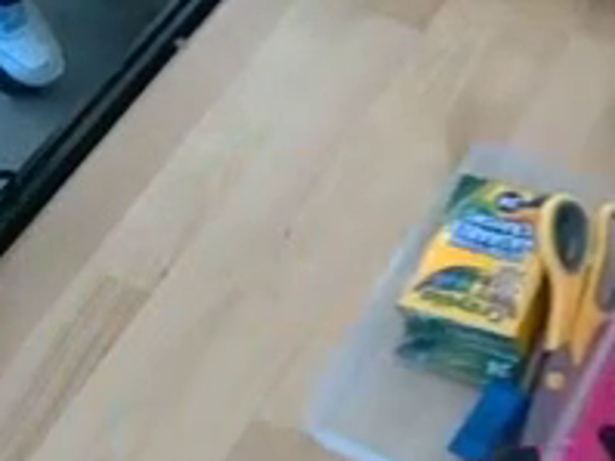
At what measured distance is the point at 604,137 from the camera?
2.143 feet

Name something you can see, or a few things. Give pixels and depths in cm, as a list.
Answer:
- yellow-green crayon box (468, 276): 56.3 cm
- yellow-handled scissors (570, 276): 54.9 cm

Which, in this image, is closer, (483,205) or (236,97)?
(483,205)

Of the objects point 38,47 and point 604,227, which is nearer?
point 604,227

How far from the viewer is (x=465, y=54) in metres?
0.712

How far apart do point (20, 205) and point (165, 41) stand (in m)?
0.156

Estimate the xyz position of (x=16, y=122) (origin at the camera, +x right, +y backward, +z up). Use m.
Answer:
(-0.455, -1.839, 0.171)

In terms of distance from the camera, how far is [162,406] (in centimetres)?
58.5

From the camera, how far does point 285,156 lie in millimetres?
678

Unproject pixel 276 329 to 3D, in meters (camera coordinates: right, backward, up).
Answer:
(-0.015, -0.603, -0.058)

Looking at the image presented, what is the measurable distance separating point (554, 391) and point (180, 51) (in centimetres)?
36.5

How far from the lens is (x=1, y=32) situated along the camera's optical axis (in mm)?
1768

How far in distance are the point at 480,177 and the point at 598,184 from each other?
77 mm

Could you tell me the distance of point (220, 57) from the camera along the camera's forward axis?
73.6 centimetres

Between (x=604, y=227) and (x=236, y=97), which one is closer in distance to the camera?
(x=604, y=227)

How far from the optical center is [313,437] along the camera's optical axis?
56.0 cm

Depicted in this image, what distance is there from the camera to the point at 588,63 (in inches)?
27.27

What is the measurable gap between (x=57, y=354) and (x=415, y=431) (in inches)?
8.29
